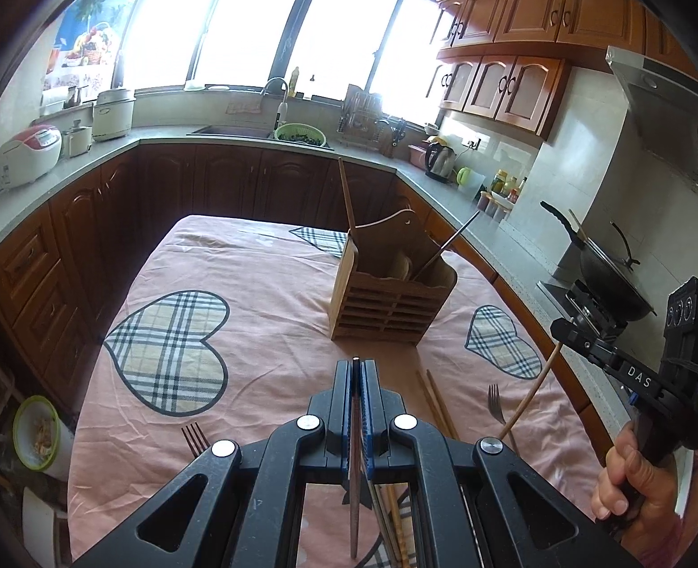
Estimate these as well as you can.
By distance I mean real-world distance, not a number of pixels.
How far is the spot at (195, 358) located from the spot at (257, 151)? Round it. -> About 1.22 m.
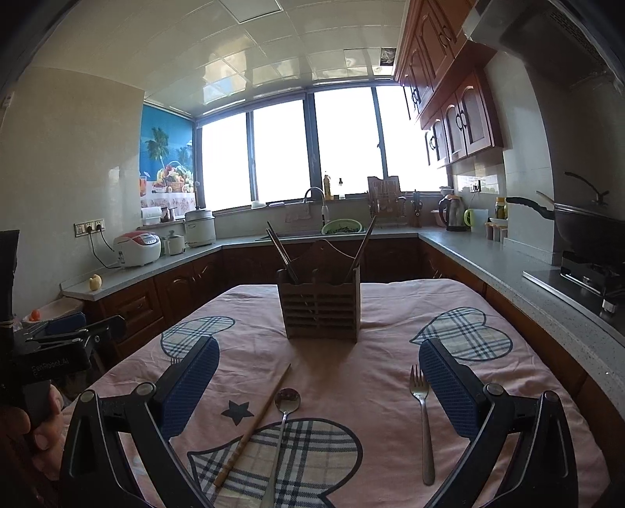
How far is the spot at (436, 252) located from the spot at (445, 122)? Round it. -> About 0.95 m.
